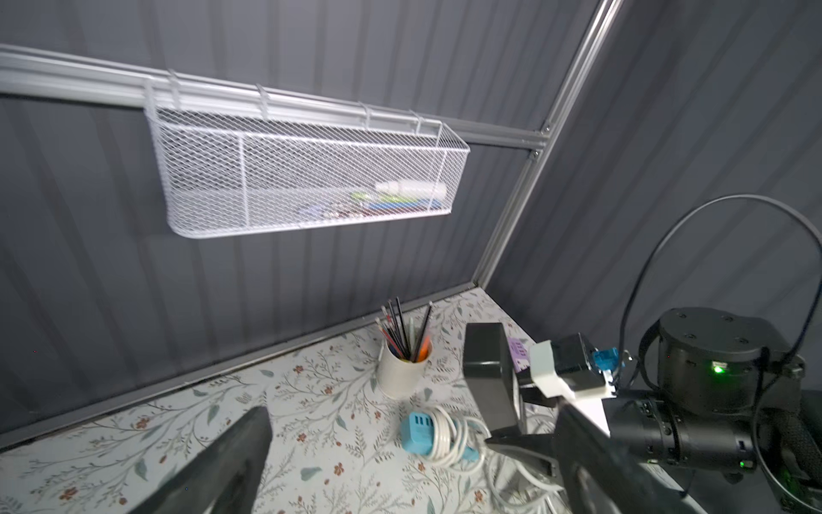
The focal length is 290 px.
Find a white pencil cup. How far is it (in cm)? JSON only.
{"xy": [398, 373], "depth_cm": 54.7}
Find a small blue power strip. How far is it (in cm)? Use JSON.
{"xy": [418, 425], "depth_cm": 49.6}
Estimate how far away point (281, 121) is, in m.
0.372
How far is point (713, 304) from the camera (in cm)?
54.9
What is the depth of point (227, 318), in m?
0.531
